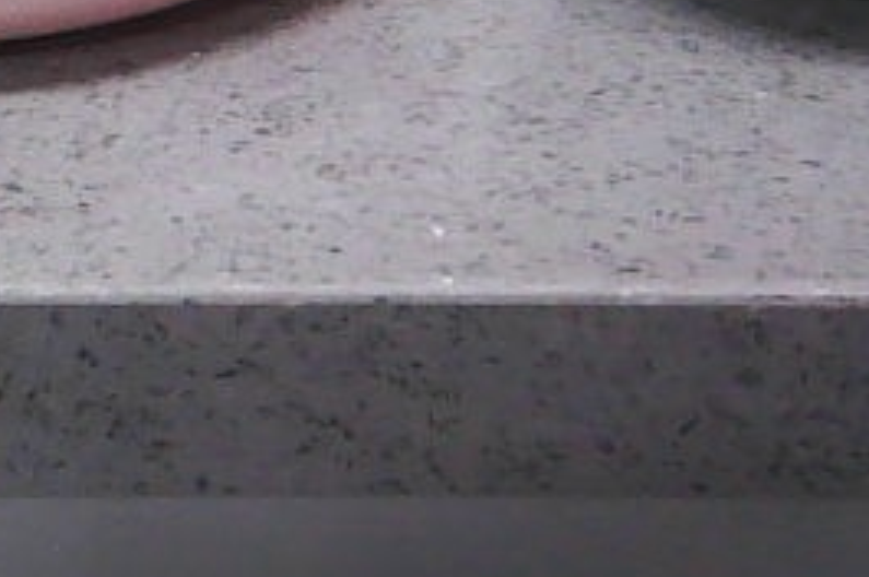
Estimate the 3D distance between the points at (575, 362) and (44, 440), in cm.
8.7
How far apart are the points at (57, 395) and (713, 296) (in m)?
0.105
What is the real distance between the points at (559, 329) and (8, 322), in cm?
8.6
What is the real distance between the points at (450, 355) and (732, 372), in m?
0.045
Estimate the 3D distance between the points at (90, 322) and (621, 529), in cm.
10.5
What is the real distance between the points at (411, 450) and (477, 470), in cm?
1.1
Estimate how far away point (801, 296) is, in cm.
25.2
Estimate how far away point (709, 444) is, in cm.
26.1
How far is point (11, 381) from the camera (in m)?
0.257
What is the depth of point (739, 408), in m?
0.258
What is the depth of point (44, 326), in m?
0.253
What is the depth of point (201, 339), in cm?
25.4
